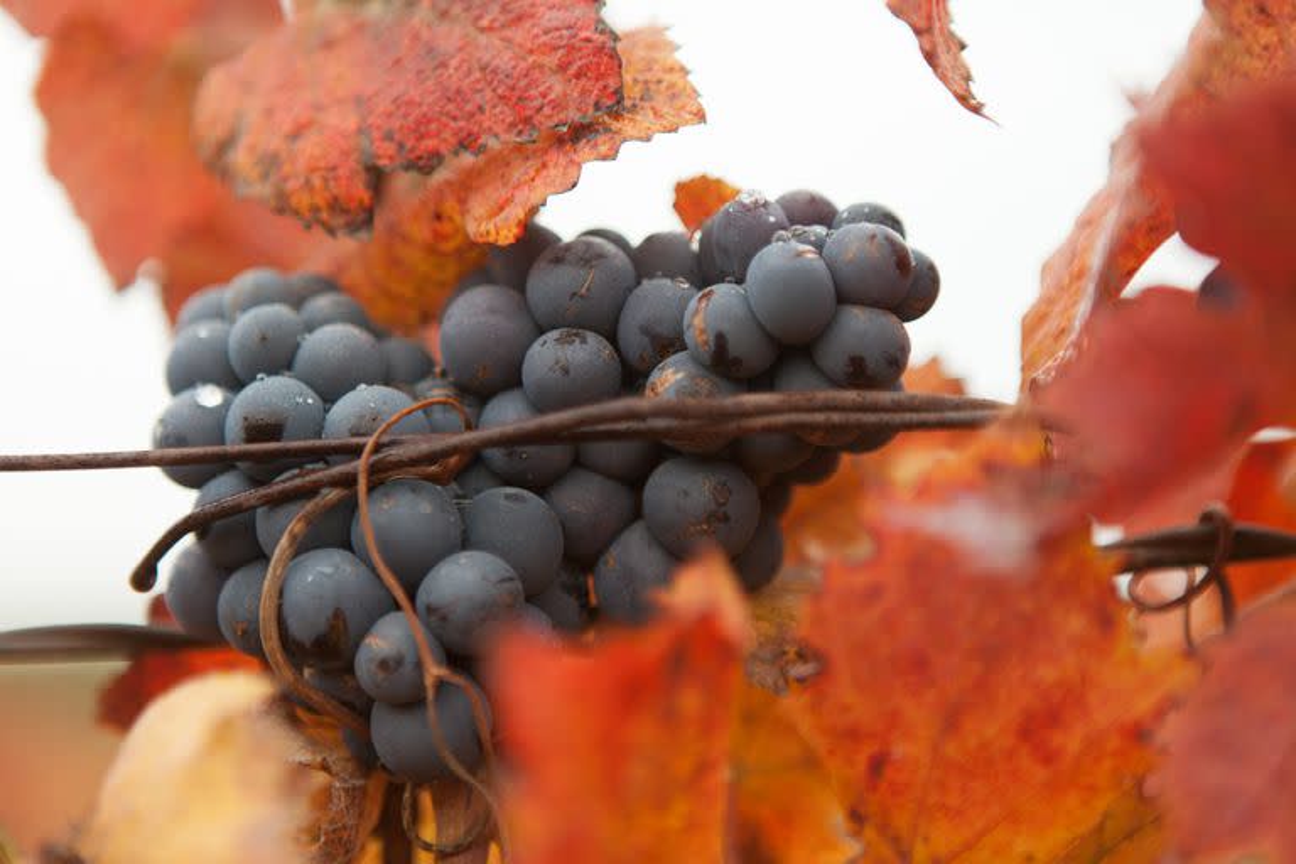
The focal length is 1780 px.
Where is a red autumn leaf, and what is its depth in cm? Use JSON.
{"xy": [149, 167], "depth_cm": 29.0}
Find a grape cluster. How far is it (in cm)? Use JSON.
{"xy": [525, 495], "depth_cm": 21.2}
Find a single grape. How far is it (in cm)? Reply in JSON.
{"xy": [421, 741], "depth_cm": 20.3}
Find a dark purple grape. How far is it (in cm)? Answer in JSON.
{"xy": [701, 505], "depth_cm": 20.9}
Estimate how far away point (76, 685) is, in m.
0.28
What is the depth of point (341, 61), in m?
0.24
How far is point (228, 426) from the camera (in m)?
0.22
